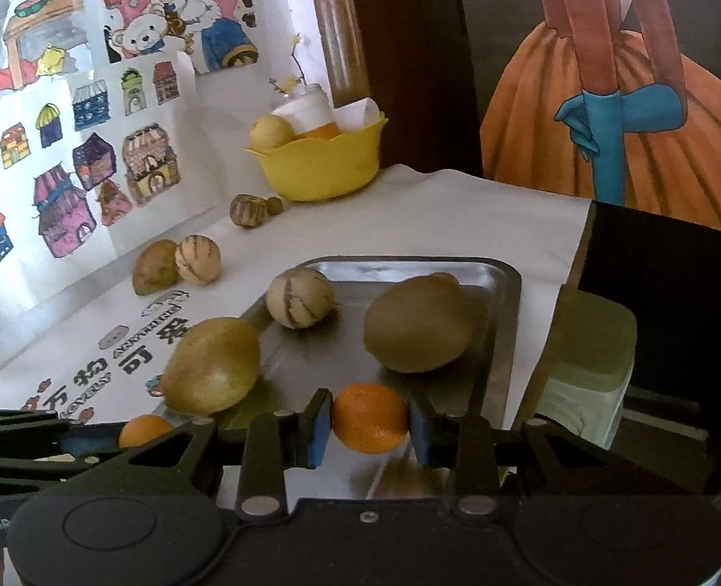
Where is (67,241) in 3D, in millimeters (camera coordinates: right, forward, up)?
(-370, 355, 70)

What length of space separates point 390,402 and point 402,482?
2.17 inches

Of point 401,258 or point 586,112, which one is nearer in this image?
point 401,258

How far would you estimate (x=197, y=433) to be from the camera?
80mm

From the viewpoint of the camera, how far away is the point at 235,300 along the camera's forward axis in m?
0.334

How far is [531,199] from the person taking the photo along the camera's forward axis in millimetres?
415

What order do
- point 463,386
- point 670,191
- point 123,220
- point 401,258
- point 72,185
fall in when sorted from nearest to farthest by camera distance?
point 463,386 → point 401,258 → point 72,185 → point 123,220 → point 670,191

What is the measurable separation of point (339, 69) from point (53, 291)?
53.6 cm

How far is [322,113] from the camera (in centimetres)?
46.6

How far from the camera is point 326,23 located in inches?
19.30

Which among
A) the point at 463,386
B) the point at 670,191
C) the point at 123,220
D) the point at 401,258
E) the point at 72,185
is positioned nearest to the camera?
the point at 463,386

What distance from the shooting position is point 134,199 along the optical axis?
418 mm

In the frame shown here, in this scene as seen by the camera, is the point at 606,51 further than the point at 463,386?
Yes

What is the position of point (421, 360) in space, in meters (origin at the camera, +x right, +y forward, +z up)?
(0.033, 0.193, -0.036)

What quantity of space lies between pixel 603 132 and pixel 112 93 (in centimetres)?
78.1

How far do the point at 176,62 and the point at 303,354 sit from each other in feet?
1.503

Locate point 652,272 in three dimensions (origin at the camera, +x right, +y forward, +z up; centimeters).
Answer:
(59.5, 58.2, 4.9)

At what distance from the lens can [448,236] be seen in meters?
0.363

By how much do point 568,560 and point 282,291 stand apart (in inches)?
9.57

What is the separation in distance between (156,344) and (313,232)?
8.66 inches

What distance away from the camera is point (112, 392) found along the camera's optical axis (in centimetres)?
24.8

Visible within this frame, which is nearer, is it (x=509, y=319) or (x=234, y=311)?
(x=509, y=319)

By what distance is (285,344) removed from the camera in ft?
0.868
